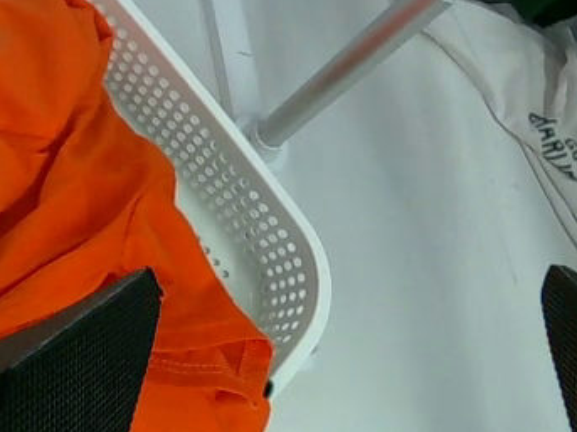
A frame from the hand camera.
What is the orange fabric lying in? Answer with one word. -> Basket
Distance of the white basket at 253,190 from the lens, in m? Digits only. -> 0.487
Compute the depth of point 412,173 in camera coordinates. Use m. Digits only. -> 0.640
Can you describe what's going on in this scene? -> A white plastic basket with rows of small round holes sits on a pale surface, with bright orange fabric bunched up in it. A silvery pole stands beside the basket, and white cloth with dark lettering lies off to the right. Dark textured gripper fingers show at the lower left and right edges.
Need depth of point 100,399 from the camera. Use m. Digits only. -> 0.120
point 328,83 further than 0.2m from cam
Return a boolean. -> true
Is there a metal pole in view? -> Yes, a silvery one.
